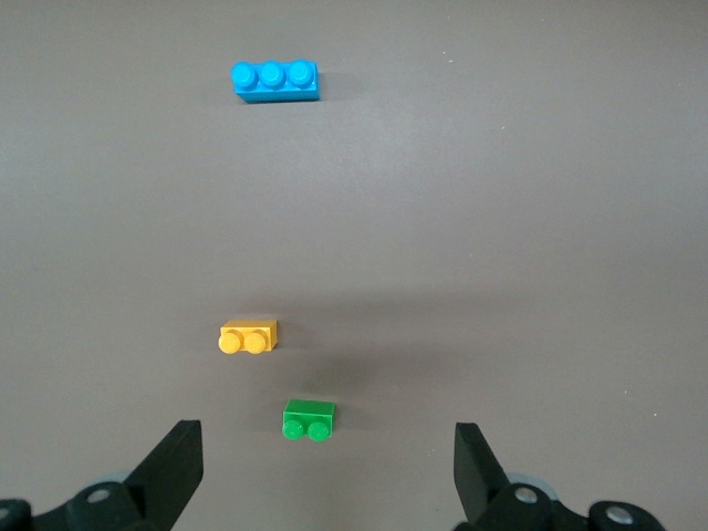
The estimated depth of the blue three-stud brick located at (277, 80) from the camera is 47.4 cm.
The vector from the green two-stud brick located at (309, 420) to the blue three-stud brick located at (277, 80) has a length of 40.6 cm.
The range from the camera to the yellow block located at (249, 335) is 51.5 cm.
Relative to the camera, the green two-stud brick located at (309, 420) sits at a depth of 53.7 cm.
A straight line from the yellow block located at (249, 335) to the spot at (116, 333) would be 20.2 cm long.
As the crow flies, the spot at (562, 242) to the spot at (686, 435) is 31.9 cm.
